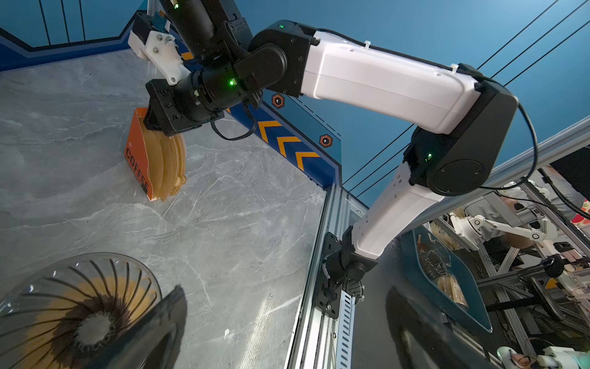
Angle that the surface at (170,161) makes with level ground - 44 degrees
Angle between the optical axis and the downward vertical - 50 degrees
